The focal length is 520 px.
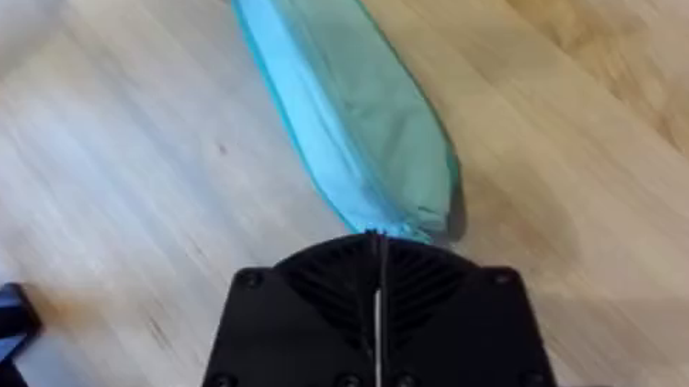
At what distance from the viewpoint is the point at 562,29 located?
0.328 metres

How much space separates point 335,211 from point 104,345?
21.2cm

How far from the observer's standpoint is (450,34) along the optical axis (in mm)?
348

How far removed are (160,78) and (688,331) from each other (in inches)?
15.72

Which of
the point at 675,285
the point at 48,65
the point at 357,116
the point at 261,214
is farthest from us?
the point at 48,65

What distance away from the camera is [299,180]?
368mm

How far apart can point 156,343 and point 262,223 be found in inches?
4.70

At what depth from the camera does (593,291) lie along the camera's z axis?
12.06 inches

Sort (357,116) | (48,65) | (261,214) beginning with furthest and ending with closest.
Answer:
(48,65)
(261,214)
(357,116)

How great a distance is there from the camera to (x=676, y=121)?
303 mm

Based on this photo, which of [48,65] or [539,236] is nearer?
[539,236]

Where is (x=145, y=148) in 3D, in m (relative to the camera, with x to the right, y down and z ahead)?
(-0.152, -0.035, 0.407)

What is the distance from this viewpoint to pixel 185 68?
0.405 metres

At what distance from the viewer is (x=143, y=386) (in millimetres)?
385

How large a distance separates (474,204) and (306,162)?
0.364ft

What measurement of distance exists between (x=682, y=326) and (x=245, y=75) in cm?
33.1

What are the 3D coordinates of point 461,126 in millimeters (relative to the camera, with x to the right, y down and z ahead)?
(77, -44, 340)

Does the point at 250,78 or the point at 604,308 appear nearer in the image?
the point at 604,308

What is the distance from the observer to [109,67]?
42.5 cm

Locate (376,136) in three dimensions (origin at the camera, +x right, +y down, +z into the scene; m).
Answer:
(0.017, -0.030, 0.274)

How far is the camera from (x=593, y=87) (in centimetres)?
31.8

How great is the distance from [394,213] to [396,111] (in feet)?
0.193

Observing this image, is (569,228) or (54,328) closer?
(569,228)
